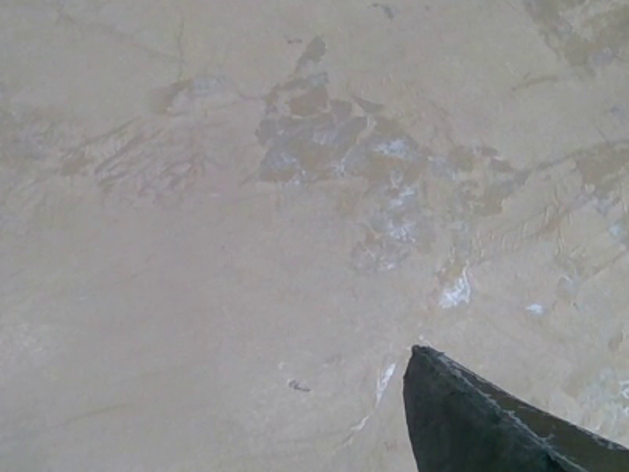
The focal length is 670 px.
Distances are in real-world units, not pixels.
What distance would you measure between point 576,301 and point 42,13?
1.327ft

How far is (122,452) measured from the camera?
0.363 m

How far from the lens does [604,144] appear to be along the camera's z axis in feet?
1.515

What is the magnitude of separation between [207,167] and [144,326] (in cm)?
11.0

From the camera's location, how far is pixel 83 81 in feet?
1.452

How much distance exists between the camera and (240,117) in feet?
1.456

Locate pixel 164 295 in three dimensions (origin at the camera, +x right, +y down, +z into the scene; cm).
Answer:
(-9.1, 3.6, 39.7)

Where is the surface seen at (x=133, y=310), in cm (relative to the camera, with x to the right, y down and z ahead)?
(-10.9, 4.5, 39.1)

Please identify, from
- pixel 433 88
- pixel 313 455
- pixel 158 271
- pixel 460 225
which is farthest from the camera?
pixel 433 88

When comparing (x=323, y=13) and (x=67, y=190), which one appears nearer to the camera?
(x=67, y=190)

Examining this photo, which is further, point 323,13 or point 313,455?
point 323,13

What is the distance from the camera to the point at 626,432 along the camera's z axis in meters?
0.397

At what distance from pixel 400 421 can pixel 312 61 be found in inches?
9.58

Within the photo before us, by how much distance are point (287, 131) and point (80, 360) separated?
19.6 cm

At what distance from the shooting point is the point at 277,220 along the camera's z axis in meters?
0.421

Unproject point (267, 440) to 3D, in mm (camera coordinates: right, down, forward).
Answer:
(-28, 115, 374)

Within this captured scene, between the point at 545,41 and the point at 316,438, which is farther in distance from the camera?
the point at 545,41

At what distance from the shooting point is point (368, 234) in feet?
1.389

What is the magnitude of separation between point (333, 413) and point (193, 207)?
0.497ft

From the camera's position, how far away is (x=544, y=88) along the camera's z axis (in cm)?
47.3

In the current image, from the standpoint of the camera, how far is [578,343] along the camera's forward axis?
0.412 metres

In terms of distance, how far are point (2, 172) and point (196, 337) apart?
0.169 m

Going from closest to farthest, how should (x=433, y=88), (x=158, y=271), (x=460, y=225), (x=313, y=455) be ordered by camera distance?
(x=313, y=455) → (x=158, y=271) → (x=460, y=225) → (x=433, y=88)
